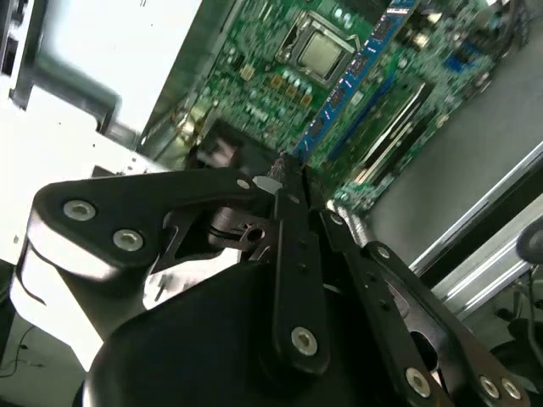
Query: Give me the range from the camera to pixel column 310, row 356. Tell me briefly.
Result: Depth: 0.064 m.
Query: Give me the range from the camera to pixel column 361, row 154. Tell me briefly.
Result: Depth: 0.318 m.
Query: Give me the range from the camera to pixel column 349, row 342. Tell me briefly.
Result: Depth: 0.081 m.
Query: Give me the range from the camera to pixel column 40, row 27. Tell me briefly.
Result: Depth: 0.202 m.
Query: Give me the range from the camera to pixel column 334, row 71. Tell me briefly.
Result: Depth: 0.341 m.
Query: Give me the range from the camera to pixel column 288, row 270. Tell me briefly.
Result: Depth: 0.083 m.
Query: Please determine how far apart pixel column 334, row 71 and pixel column 310, row 356 are. Tell me briefly.
Result: approx 0.325 m
